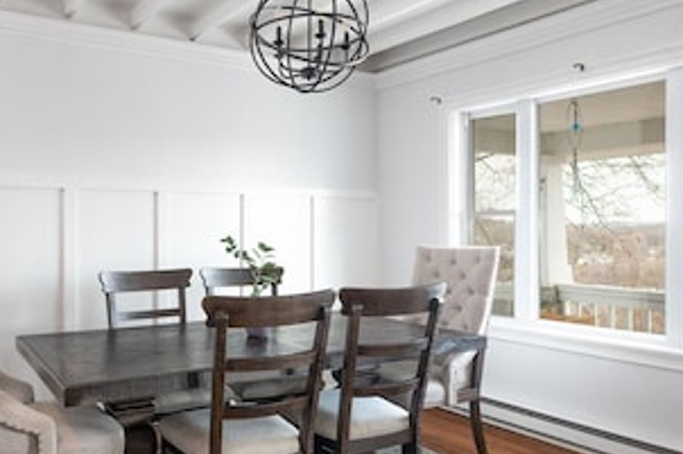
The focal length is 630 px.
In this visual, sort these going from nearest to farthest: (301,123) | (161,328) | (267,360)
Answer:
1. (267,360)
2. (161,328)
3. (301,123)

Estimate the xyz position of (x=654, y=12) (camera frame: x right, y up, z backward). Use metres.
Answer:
(1.61, 1.13, -3.68)

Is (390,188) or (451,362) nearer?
(451,362)

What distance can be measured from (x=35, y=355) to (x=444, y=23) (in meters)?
3.19

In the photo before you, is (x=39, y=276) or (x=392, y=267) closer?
(x=39, y=276)

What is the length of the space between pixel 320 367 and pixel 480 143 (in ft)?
9.23

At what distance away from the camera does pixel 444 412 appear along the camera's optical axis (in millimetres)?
4553

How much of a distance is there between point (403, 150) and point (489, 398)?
1.94m

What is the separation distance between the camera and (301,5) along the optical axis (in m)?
3.93

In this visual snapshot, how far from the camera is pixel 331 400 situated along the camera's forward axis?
2.80 meters

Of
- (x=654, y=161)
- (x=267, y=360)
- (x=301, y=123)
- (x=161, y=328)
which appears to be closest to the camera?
(x=267, y=360)

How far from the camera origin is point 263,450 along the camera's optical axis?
7.67 ft

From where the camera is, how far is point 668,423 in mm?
3574

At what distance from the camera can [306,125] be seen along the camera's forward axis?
484 cm

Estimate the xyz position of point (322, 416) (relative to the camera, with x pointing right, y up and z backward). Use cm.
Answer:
(-10, -80, -267)

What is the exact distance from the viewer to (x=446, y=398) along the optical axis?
3.34m

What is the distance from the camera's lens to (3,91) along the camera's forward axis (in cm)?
340

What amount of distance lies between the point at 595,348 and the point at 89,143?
322 centimetres

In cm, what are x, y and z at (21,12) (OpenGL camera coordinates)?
(-188, 126, -346)

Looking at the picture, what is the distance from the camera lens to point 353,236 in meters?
5.11

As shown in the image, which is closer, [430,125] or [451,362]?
[451,362]

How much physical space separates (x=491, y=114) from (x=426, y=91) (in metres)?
0.53

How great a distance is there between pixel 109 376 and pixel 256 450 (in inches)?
24.4
